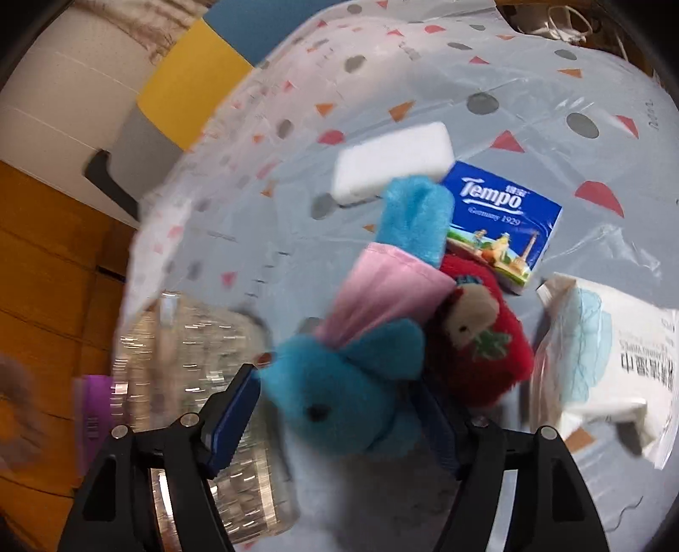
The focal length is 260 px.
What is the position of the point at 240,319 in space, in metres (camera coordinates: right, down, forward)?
(-0.072, 0.018, 0.192)

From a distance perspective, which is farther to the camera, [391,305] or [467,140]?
[467,140]

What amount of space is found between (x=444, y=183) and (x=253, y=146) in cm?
37.1

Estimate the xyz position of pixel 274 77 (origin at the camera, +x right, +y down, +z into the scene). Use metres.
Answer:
(-0.114, -0.422, 0.362)

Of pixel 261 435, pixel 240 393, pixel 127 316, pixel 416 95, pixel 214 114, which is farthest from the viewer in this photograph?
pixel 214 114

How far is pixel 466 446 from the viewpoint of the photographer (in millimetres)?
61

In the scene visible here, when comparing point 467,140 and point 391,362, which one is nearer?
point 391,362

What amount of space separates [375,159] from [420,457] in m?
0.211

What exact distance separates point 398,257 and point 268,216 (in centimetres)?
20.9

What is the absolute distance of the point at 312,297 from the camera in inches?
7.99

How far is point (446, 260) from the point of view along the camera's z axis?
117 millimetres

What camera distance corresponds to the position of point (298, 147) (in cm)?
28.7

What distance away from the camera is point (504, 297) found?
12.4 centimetres

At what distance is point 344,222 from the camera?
20.8 cm

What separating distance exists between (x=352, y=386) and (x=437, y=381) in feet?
0.107

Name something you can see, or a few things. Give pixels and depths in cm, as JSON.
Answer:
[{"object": "blue plush", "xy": [344, 382], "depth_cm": 9.5}]

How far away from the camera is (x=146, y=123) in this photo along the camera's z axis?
58.5 centimetres

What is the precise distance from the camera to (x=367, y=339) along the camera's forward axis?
0.097 meters
